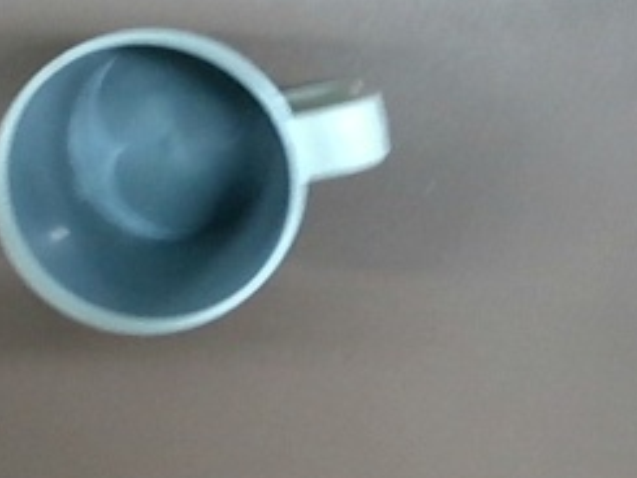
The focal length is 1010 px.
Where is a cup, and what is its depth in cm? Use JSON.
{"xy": [154, 167], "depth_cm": 35.3}
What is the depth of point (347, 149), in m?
0.269
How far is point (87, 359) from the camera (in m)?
0.374
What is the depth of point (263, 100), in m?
0.265
